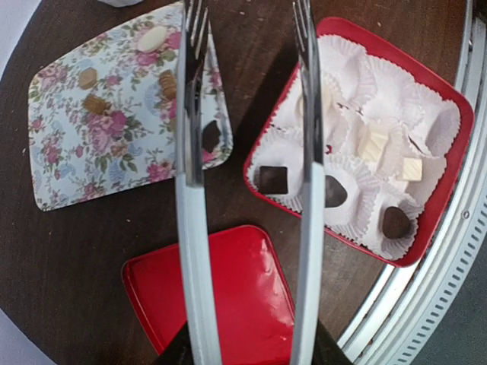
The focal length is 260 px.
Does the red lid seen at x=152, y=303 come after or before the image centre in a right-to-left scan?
After

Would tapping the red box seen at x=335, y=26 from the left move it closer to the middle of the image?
No

